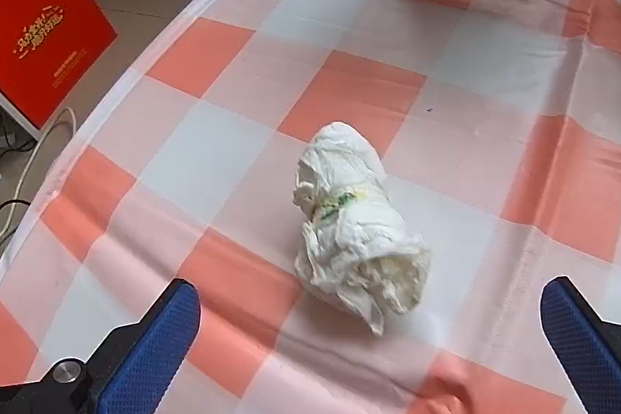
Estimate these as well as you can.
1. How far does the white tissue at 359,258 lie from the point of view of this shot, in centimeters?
The white tissue at 359,258 sits about 12.7 centimeters away.
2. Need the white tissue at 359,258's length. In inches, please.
My estimate is 2.5 inches.
